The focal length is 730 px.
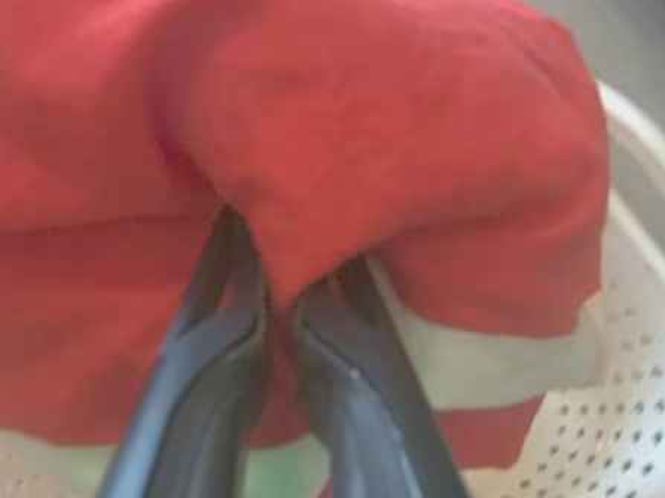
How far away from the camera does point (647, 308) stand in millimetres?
310

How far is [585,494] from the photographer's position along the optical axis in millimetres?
331

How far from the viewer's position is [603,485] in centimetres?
32.7

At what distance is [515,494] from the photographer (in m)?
0.359

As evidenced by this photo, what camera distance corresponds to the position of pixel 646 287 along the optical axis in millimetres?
304

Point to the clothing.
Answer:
[192, 34]

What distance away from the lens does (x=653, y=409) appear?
1.037 feet
